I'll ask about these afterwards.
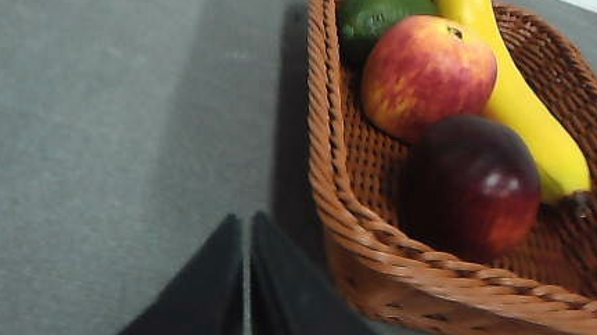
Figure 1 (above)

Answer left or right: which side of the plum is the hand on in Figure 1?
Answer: left
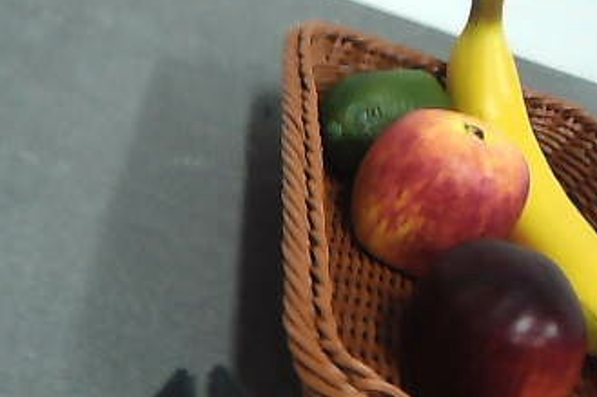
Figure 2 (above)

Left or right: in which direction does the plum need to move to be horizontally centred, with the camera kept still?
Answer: left
